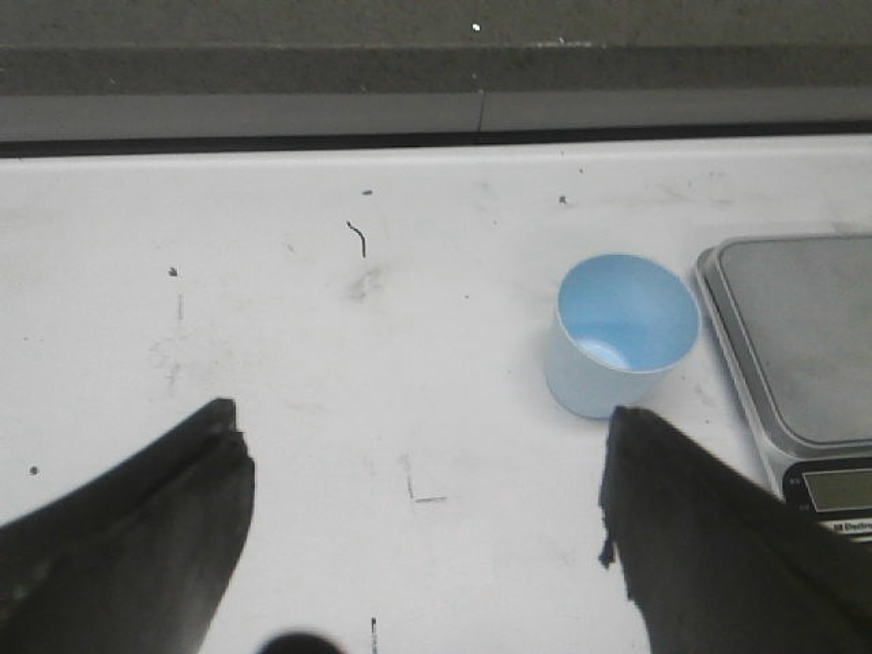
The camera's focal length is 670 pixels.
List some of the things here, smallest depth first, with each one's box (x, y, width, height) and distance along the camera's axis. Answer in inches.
- silver digital scale: [696, 234, 176, 308], 16.0 in
- light blue cup: [545, 253, 155, 165], 16.2 in

